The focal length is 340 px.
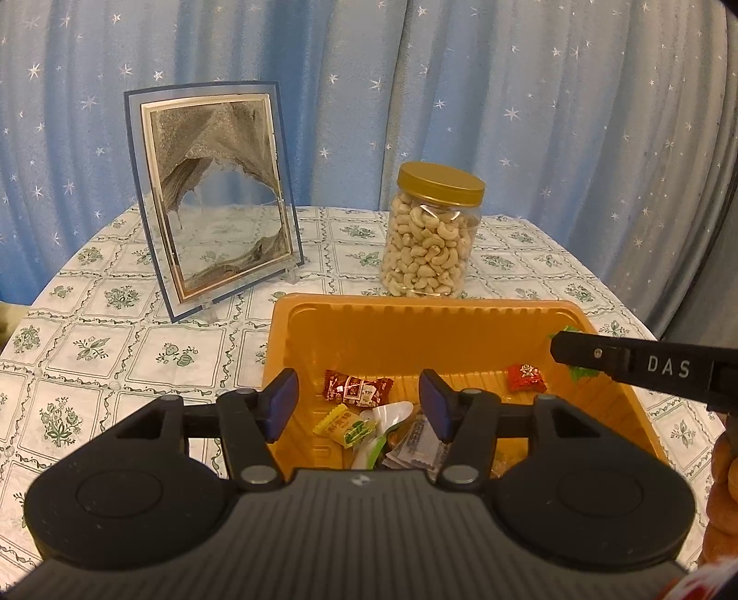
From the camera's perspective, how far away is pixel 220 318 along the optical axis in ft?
1.044

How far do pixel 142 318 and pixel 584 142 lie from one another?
0.933 metres

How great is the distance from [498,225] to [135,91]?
1.982 feet

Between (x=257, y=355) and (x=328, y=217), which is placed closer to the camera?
(x=257, y=355)

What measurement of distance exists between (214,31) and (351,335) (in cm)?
54.2

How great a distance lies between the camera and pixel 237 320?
0.319 m

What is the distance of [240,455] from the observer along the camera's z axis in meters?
0.065

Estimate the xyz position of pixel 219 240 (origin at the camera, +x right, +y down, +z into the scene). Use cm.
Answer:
(-13.7, -5.1, 31.5)

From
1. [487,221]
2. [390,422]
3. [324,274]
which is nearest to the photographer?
[390,422]

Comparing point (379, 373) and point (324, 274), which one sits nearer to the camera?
point (379, 373)

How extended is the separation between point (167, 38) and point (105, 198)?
13.25 inches

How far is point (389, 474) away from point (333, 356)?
0.211m

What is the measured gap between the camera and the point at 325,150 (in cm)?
53.8

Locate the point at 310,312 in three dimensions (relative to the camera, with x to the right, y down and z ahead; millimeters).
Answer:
(-36, 15, 250)

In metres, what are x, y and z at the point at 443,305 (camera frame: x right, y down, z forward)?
(0.065, 0.010, 0.261)

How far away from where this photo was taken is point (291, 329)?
0.236 meters

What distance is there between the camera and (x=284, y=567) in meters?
0.037

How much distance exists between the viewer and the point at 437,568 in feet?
0.122

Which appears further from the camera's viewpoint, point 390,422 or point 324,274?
point 324,274

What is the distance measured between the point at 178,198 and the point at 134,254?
0.187 m

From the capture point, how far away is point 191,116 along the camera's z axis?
0.260 m

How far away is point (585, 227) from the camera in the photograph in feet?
2.513

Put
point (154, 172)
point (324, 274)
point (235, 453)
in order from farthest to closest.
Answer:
point (324, 274)
point (154, 172)
point (235, 453)
